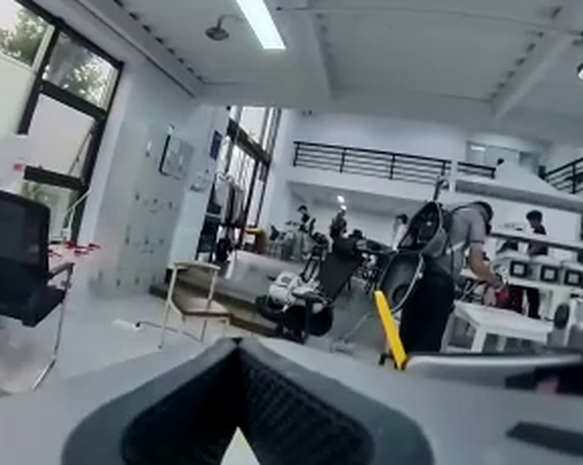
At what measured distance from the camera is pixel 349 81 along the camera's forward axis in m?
3.402

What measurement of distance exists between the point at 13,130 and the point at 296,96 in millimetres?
3183

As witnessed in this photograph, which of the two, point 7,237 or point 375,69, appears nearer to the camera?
point 7,237

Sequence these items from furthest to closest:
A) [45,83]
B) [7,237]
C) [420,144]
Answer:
[420,144] → [45,83] → [7,237]

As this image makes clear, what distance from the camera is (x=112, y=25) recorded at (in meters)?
2.234

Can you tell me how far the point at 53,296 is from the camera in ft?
4.439

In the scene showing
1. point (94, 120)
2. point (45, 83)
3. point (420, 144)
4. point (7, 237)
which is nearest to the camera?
point (7, 237)

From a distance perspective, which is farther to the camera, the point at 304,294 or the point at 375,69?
the point at 375,69

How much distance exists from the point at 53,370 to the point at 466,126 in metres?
4.312

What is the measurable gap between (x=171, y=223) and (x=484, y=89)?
12.662ft

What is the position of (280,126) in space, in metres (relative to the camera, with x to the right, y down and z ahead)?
(-0.139, -1.631, 4.543)

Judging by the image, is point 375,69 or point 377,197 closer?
point 375,69

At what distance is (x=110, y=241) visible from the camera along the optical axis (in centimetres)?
272.6

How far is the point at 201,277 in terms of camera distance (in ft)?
11.877

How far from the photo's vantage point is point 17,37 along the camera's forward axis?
1665mm

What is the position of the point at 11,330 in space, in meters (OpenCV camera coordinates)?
(-1.845, 0.749, 1.528)

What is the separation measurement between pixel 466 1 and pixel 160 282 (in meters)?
4.045

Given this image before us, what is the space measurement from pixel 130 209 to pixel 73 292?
0.960m

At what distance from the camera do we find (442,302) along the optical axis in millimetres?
2102

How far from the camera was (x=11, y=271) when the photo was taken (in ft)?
3.430

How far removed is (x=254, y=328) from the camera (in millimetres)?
2835

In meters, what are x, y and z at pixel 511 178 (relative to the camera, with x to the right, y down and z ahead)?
(3.548, -0.753, 4.537)

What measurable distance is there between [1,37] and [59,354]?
2647 millimetres
